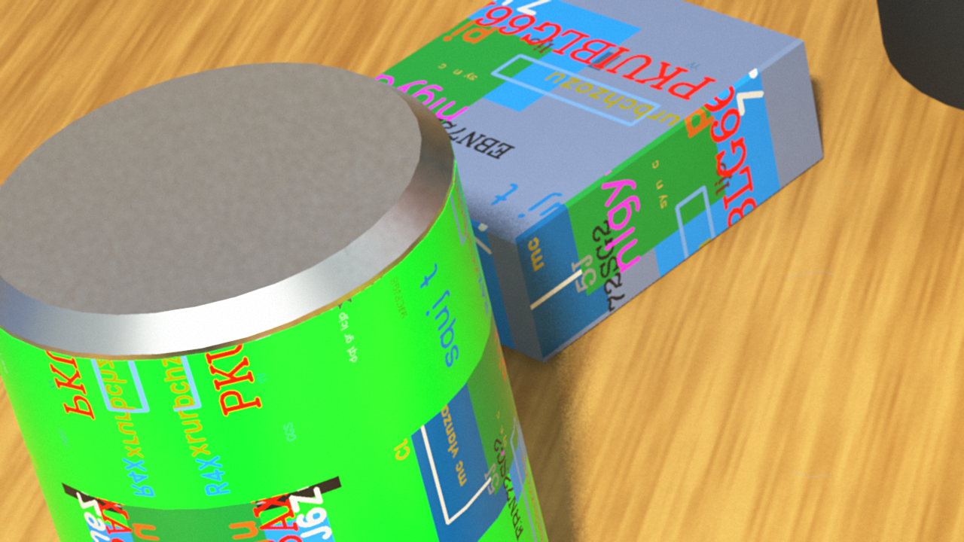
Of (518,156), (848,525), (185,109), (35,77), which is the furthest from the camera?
(35,77)

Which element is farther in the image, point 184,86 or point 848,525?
point 848,525

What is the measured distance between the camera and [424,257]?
443 mm

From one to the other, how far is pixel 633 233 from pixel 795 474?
70 mm

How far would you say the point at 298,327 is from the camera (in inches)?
16.97

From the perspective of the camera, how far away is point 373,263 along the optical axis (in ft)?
1.43

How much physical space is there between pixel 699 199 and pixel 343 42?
0.437ft

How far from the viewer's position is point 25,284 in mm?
444

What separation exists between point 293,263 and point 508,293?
0.16m

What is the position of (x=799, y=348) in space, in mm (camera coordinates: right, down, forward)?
(59, 15, 581)

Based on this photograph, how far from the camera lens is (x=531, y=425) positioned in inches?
22.76

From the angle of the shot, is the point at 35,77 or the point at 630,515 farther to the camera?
the point at 35,77

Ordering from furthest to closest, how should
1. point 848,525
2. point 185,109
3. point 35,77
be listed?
point 35,77
point 848,525
point 185,109

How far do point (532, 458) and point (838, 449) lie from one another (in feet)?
0.19

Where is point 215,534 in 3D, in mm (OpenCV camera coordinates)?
(-38, 38, 448)

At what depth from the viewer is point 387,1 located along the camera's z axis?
0.72 meters

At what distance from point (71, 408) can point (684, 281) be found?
0.19m

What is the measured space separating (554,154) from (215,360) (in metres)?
0.18

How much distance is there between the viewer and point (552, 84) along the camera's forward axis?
0.62 metres

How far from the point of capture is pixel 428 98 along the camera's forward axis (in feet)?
2.05

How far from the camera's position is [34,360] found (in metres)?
0.44

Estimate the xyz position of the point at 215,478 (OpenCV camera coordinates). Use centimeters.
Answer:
(-3.8, 2.9, 44.2)

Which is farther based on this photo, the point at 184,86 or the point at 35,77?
the point at 35,77
